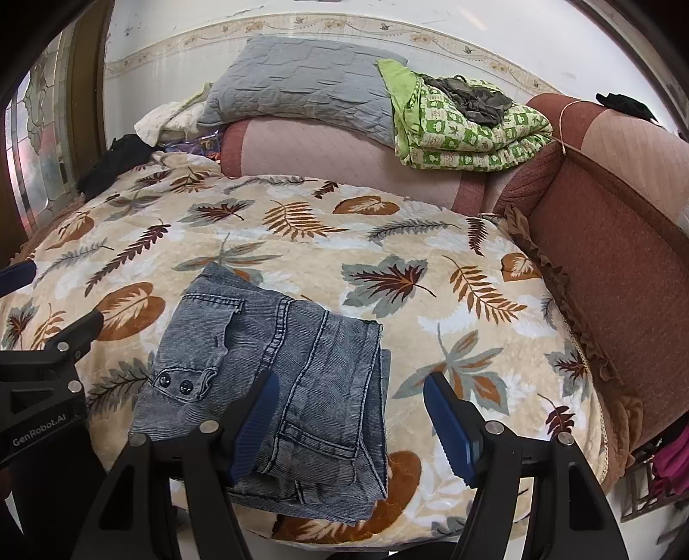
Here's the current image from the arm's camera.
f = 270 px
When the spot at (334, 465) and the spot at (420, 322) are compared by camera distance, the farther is the spot at (420, 322).
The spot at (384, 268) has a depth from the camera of 430 mm.
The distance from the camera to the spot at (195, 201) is 513 mm.
